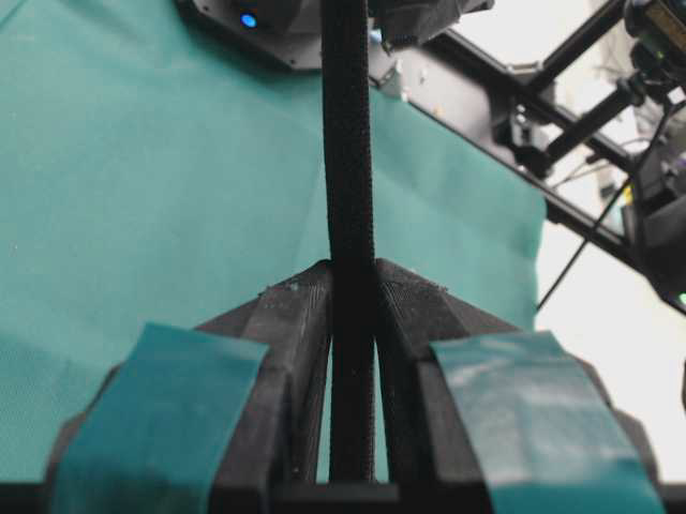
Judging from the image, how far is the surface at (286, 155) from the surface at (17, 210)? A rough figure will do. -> Roughly 9 inches
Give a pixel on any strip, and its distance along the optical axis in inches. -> (349, 215), 6 inches
